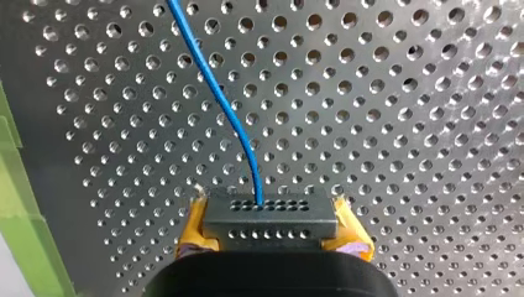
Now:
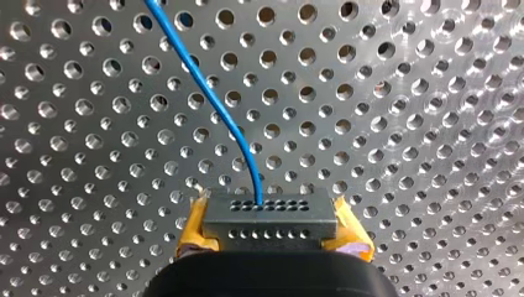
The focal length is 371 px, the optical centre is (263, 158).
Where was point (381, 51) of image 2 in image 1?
[451, 16]
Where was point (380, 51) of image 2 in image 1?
[449, 16]
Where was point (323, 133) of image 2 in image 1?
[390, 90]
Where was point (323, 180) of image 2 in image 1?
[385, 134]
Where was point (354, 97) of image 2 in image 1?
[422, 58]
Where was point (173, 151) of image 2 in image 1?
[255, 103]
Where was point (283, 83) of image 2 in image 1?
[359, 44]
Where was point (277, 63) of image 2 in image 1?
[356, 25]
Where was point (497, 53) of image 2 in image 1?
out of view
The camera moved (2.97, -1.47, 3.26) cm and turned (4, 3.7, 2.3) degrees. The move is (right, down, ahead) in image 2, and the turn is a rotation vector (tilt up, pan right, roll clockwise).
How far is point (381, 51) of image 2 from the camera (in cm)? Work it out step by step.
Match in image 1: (451, 16)
Lens distortion: small
With the camera's turn undone = (451, 16) rotated by (-4, -3.7, -2.3) degrees = (413, 42)
Parallax in x = 413 - 381 = 32 px
Pixels from centre = 413 - 263 = 150 px
Depth = (focal length × move right - pixels from centre × move ahead) / parallax = (371 × 2.97 - 150 × 3.26) / 32 = (1101.87 - 489) / 32 = 612.87 / 32 = 19.2 cm
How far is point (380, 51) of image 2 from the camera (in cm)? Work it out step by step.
Match in image 1: (449, 16)
Lens distortion: small
With the camera's turn undone = (449, 16) rotated by (-4, -3.7, -2.3) degrees = (411, 42)
Parallax in x = 411 - 380 = 31 px
Pixels from centre = 411 - 263 = 148 px
Depth = (focal length × move right - pixels from centre × move ahead) / parallax = (371 × 2.97 - 148 × 3.26) / 31 = (1101.87 - 482.48) / 31 = 619.39 / 31 = 20.0 cm
